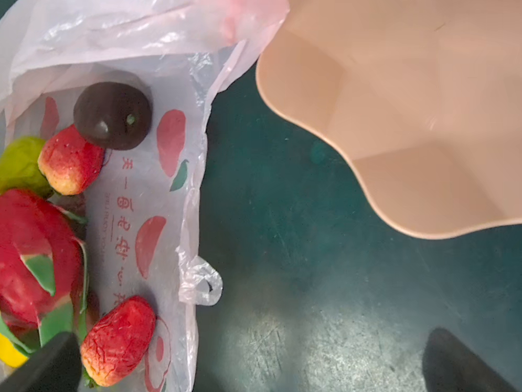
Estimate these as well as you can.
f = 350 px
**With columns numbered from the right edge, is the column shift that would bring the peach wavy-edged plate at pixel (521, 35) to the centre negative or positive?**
Positive

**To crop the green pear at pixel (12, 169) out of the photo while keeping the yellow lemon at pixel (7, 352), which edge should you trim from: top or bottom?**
Top

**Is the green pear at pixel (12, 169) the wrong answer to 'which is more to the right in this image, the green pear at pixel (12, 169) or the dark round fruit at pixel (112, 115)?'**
Yes

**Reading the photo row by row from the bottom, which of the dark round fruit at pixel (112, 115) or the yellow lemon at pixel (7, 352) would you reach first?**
The yellow lemon

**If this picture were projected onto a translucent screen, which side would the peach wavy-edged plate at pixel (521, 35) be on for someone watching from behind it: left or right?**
Left

